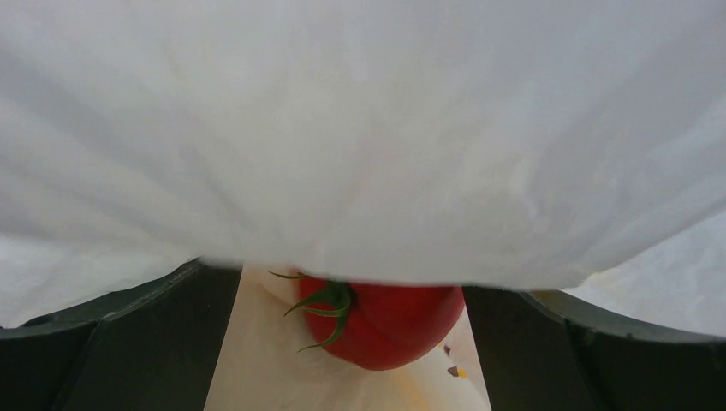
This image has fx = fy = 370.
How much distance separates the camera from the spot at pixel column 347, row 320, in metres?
0.146 metres.
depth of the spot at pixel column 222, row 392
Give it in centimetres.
Somewhere near 14.4 centimetres.
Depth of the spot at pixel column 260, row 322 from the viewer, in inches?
The depth is 6.6 inches.
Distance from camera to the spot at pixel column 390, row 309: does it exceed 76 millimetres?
Yes.
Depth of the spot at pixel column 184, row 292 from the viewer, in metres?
About 0.103 metres.
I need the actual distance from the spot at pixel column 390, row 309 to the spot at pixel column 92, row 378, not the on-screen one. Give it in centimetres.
Straight line: 9.5 centimetres.
